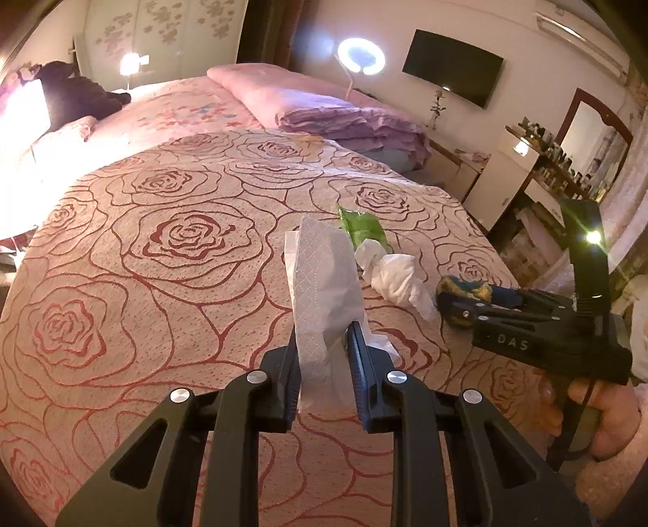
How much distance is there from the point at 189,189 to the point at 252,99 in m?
0.816

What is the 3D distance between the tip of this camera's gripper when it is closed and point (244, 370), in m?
0.053

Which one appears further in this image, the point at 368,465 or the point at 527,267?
the point at 527,267

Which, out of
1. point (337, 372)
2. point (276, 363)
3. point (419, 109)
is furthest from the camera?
point (419, 109)

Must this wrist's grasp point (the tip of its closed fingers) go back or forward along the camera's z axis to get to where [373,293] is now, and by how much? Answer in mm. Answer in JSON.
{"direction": "forward", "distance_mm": 70}

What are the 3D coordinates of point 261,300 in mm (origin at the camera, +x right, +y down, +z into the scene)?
(-43, 21, 171)

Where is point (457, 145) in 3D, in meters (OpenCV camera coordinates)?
(1.108, -1.025, 1.662)

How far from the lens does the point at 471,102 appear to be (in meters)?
1.437

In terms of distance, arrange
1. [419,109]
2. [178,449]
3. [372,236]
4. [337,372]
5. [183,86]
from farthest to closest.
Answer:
1. [419,109]
2. [183,86]
3. [372,236]
4. [337,372]
5. [178,449]

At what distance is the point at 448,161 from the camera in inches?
60.05

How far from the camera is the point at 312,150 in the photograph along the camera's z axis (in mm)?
402

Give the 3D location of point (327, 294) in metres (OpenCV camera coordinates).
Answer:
(0.002, 0.012, 0.118)

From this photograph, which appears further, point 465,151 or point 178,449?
point 465,151

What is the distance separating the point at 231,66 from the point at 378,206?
204.8cm

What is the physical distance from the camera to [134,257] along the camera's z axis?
15.9 centimetres

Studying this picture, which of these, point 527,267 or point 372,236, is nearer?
point 372,236

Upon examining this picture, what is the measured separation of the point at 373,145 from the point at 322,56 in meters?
2.980

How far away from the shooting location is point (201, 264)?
0.574ft

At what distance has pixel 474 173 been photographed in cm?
139.5

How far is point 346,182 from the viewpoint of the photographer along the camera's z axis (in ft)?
1.016

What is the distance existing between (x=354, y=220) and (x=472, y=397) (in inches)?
7.06

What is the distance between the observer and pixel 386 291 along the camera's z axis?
7.26 inches

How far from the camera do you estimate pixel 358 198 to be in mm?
292

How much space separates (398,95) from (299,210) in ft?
8.465

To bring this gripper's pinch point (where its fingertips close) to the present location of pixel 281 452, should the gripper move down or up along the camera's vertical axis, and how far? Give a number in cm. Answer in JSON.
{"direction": "down", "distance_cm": 6.5}

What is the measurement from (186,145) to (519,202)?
1.913m

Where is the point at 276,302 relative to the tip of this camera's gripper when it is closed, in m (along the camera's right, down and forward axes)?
(-0.032, -0.012, 0.042)
